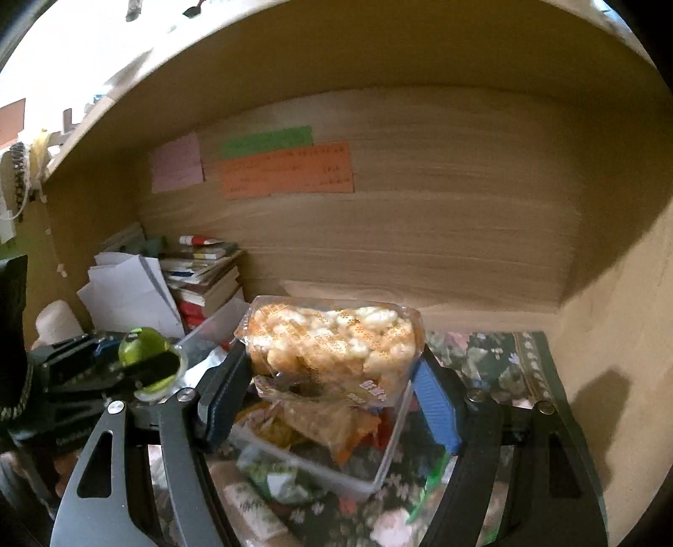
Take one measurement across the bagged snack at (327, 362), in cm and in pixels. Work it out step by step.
Physical span ≈ 4.4 cm
Edges: (325, 400), (332, 300)
Span in pixels = √((332 − 325)² + (400 − 300)²) = 100 px
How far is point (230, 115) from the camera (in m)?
0.292
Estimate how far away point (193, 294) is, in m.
0.342
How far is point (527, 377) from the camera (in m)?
0.249
